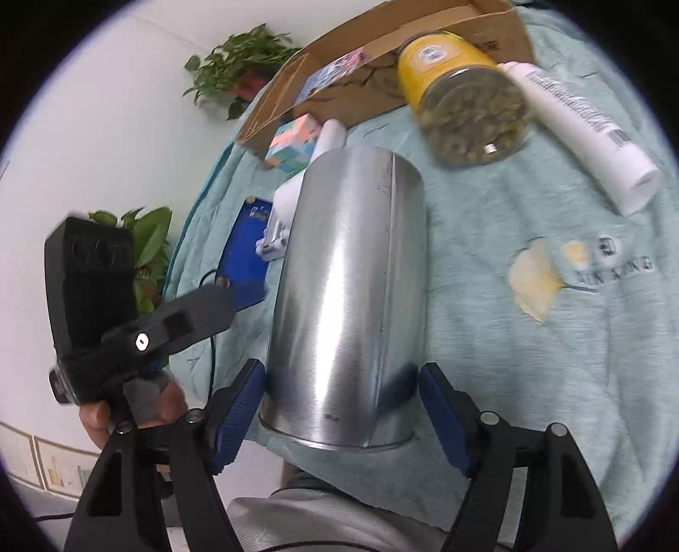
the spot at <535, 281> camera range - 4 inches
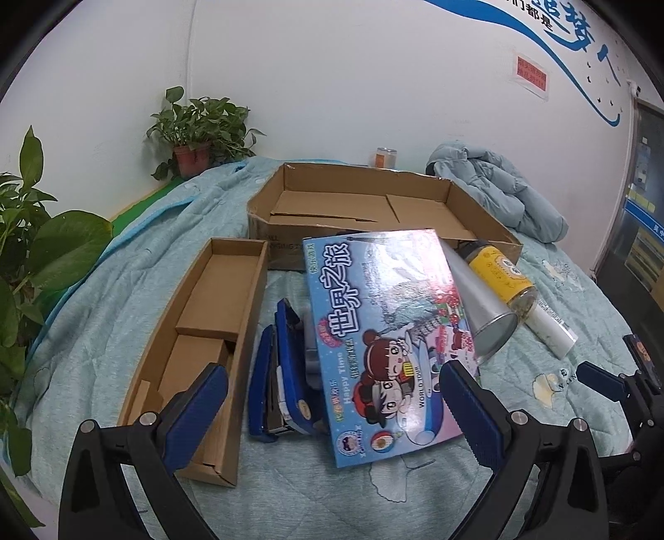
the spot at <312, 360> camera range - 8 inches
